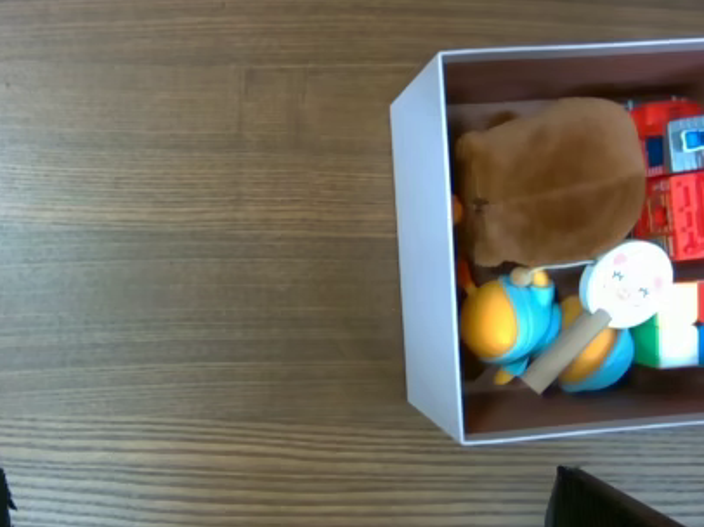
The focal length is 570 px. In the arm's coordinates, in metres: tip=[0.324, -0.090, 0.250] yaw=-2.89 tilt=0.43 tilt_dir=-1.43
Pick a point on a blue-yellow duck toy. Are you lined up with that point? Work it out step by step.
Blue-yellow duck toy: at (514, 318)
Where the gripper would land: (259, 336)
Gap right in the picture ≈ 0.142 m
Gap up in the picture ≈ 0.016 m
Picture right, in the arm's axes = (cos(yaw), sin(yaw)) = (cos(-2.89), sin(-2.89)) = (-0.969, -0.249)
Picture up, in the arm's axes = (-sin(yaw), cos(yaw)) = (0.249, -0.969)
Move = gap right × picture right + gap up × picture up = 0.142 × (-0.969, -0.249) + 0.016 × (0.249, -0.969) = (-0.134, -0.051) m
Target = tip + move = (0.324, -0.090) + (-0.134, -0.051) = (0.190, -0.141) m
Distance to move = √((-0.134)² + (-0.051)²) = 0.143 m
Lined up (within 0.02 m)? 0.143 ≥ 0.02, so no
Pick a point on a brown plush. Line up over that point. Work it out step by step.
Brown plush: at (552, 170)
Where the gripper would land: (259, 336)
Gap right in the picture ≈ 0.148 m
Gap up in the picture ≈ 0.094 m
Picture right, in the arm's axes = (cos(yaw), sin(yaw)) = (cos(-2.89), sin(-2.89)) = (-0.969, -0.249)
Picture up, in the arm's axes = (-sin(yaw), cos(yaw)) = (0.249, -0.969)
Move = gap right × picture right + gap up × picture up = 0.148 × (-0.969, -0.249) + 0.094 × (0.249, -0.969) = (-0.120, -0.128) m
Target = tip + move = (0.324, -0.090) + (-0.120, -0.128) = (0.204, -0.218) m
Distance to move = √((-0.120)² + (-0.128)²) = 0.175 m
Lined up already (within 0.02 m)? 0.175 ≥ 0.02, so no
